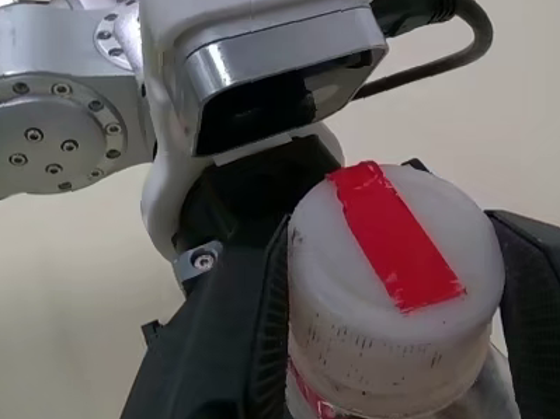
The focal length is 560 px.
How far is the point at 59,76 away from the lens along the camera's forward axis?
18.0 cm

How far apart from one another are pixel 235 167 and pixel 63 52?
2.99 inches

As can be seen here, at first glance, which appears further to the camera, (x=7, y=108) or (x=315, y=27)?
(x=7, y=108)

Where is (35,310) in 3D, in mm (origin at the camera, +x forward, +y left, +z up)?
(312, 131, -54)

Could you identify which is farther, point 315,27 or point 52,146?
point 52,146

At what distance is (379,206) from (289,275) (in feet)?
0.063

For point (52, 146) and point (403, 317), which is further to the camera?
point (52, 146)

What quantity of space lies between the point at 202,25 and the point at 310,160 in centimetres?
7.0

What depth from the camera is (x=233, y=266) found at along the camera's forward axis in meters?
0.083

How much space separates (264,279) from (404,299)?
0.022 metres

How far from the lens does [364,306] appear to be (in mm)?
84

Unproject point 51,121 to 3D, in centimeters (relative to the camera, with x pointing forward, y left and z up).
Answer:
(18.8, 7.5, 2.9)

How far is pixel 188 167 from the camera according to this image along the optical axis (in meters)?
0.154

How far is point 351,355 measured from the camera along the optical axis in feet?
0.285

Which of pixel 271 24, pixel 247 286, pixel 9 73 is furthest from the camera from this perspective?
pixel 9 73

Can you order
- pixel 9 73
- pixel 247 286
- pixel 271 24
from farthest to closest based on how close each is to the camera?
pixel 9 73, pixel 271 24, pixel 247 286

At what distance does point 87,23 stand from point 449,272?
0.542 feet

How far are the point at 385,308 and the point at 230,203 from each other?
0.076 metres

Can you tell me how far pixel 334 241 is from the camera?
0.304ft

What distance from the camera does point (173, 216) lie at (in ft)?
0.562

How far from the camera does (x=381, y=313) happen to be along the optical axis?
83mm

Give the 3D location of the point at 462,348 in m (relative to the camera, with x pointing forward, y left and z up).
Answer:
(0.085, -0.028, -0.022)

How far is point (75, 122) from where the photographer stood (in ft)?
0.628
